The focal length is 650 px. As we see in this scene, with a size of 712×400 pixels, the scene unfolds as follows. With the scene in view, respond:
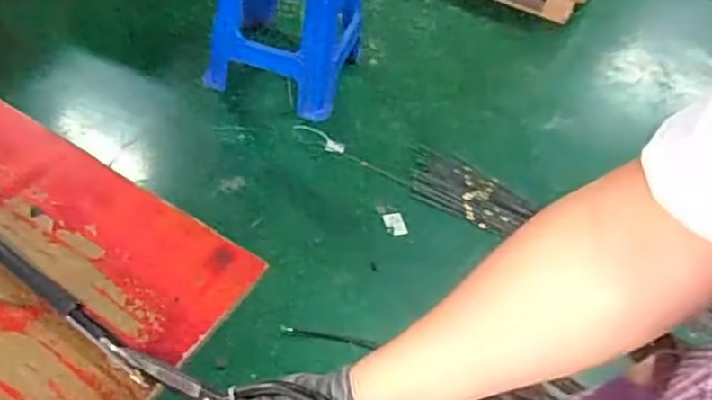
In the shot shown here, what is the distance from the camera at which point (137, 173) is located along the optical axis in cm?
167.1

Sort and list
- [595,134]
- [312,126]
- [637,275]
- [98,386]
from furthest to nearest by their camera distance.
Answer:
1. [595,134]
2. [312,126]
3. [98,386]
4. [637,275]

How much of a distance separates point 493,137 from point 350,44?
0.508m

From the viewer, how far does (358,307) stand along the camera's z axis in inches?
59.26

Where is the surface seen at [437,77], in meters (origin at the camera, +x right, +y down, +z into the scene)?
(0.249, -0.393, 2.166)

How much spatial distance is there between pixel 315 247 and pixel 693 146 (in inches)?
52.26

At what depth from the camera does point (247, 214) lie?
164.9cm

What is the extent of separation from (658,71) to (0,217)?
2307 millimetres

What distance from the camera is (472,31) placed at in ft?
7.774

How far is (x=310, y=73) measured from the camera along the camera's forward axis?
1.934m

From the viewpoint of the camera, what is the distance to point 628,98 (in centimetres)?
229.3

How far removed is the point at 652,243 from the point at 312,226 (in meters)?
1.336

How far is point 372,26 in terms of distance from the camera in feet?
7.491

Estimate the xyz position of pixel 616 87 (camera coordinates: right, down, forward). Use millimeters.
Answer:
(847, -373, 2339)

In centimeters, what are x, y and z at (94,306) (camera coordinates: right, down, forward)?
(-24.4, 10.0, 57.4)

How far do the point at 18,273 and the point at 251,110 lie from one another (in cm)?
137.5

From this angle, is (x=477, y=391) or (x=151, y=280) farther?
(x=151, y=280)

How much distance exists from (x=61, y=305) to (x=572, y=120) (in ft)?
6.098

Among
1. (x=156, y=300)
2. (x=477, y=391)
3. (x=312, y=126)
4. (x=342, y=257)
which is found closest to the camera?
(x=477, y=391)

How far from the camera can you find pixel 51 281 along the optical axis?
586mm

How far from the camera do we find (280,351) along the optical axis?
144.1 cm

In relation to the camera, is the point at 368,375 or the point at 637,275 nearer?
the point at 637,275
